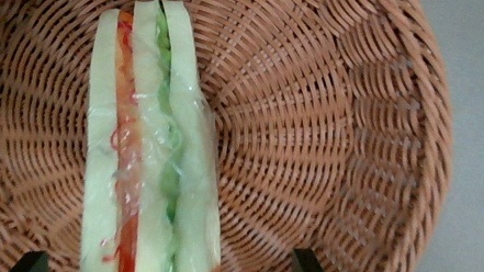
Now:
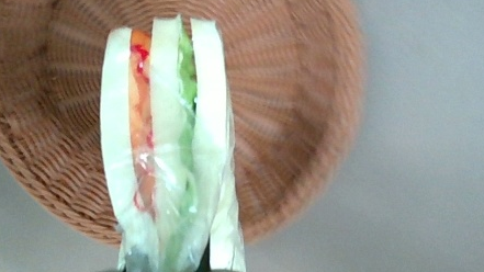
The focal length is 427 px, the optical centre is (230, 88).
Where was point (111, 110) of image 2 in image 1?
moved
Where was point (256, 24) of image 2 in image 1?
[297, 107]
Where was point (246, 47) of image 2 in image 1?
[274, 132]
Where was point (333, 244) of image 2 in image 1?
out of view
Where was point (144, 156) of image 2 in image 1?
moved
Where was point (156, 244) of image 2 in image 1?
moved
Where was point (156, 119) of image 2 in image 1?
moved
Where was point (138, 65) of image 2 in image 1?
moved
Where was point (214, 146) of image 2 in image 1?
moved
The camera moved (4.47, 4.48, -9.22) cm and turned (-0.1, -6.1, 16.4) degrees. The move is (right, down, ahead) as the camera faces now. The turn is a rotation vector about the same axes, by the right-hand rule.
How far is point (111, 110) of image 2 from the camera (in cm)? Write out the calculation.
Same point in image 1: it moved, so can't triangulate
Depth by eye: about 14.3 cm
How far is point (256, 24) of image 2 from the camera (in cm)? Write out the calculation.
Same point in image 1: (297, 107)
Lens distortion: small
Corrected for the turn = (297, 107) rotated by (0.1, 6.1, -16.4) degrees = (347, 80)
Disparity in x = 347 - 256 = 91 px
Pixels from centre = 347 - 230 = 117 px
Depth = (focal length * move right - pixels from centre * move ahead) / disparity = (427 * 4.47 - 117 * (-9.22)) / 91 = (1908.69 - (-1078.74)) / 91 = 2987.43 / 91 = 32.8 cm
